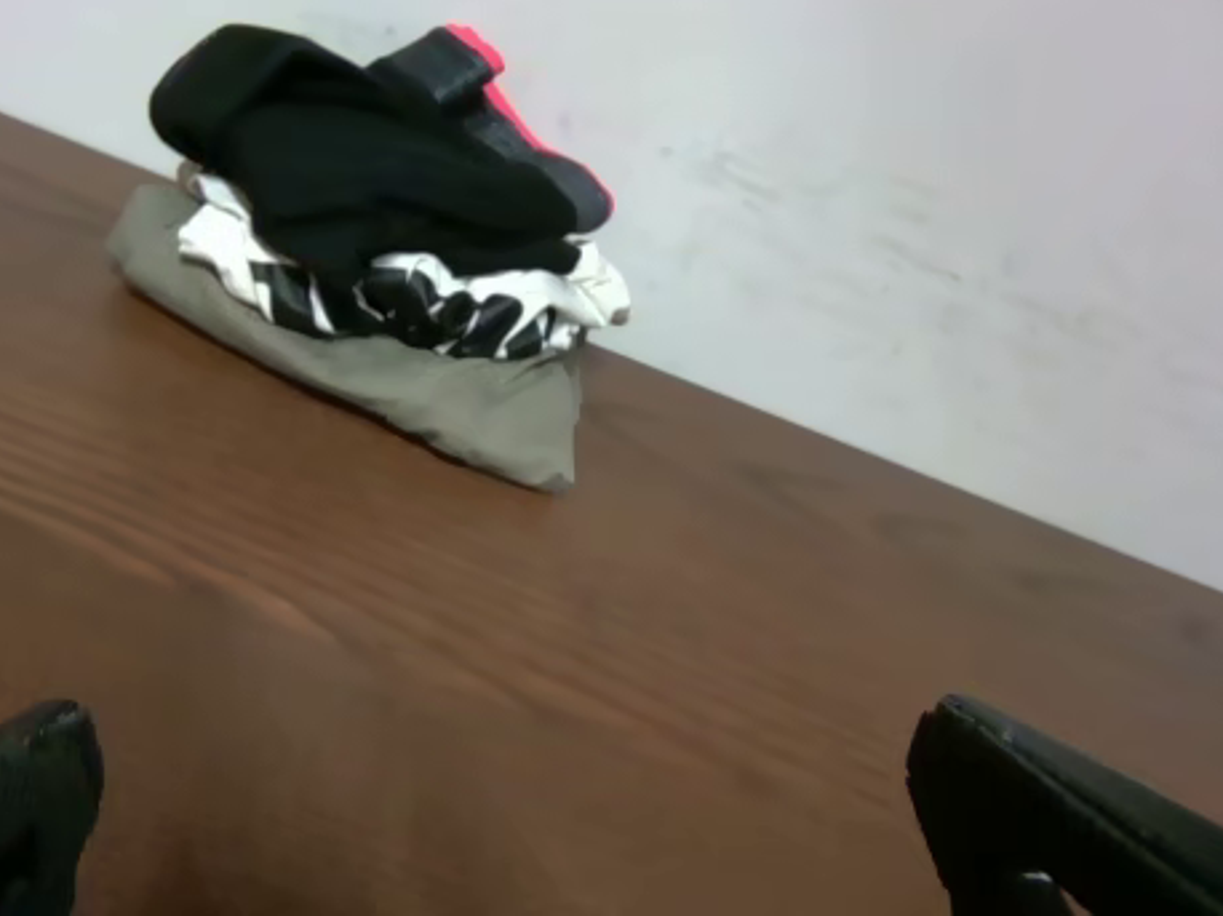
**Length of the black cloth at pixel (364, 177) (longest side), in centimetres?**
About 19.5 centimetres

